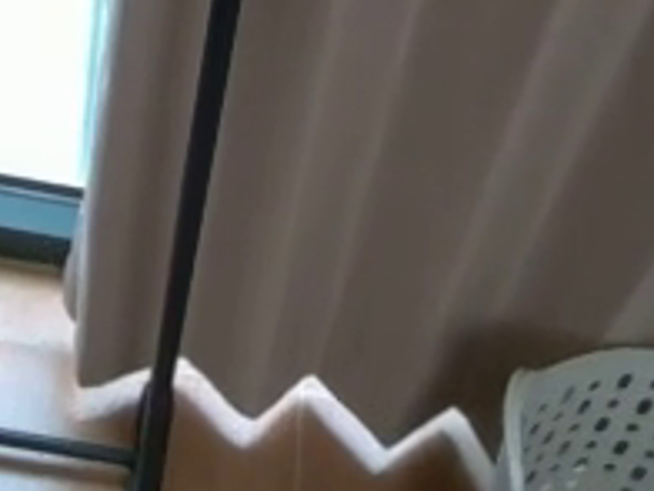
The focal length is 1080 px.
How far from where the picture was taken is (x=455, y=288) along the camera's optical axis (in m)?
1.128

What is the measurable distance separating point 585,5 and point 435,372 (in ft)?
1.480

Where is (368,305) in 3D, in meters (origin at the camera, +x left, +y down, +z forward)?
(-0.042, 0.063, 1.170)

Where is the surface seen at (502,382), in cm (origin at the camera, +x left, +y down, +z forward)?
(-18.5, 14.6, 120.3)

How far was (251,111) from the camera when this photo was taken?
1.004 metres

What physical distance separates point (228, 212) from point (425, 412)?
1.105 ft

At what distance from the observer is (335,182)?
3.483 ft

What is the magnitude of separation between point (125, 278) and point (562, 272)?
0.448 metres

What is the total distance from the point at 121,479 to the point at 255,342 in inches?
9.04

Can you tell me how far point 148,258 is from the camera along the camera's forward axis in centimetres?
112.0

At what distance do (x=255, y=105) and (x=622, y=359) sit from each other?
44.8 centimetres

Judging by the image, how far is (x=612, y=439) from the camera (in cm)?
115.5

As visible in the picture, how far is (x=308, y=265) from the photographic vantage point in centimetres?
113.4

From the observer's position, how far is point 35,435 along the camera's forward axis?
123.6 centimetres

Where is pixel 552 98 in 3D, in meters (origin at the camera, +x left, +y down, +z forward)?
(-0.199, -0.132, 0.984)

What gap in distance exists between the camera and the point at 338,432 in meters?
1.365

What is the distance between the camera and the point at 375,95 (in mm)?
997

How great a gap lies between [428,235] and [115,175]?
32.0cm
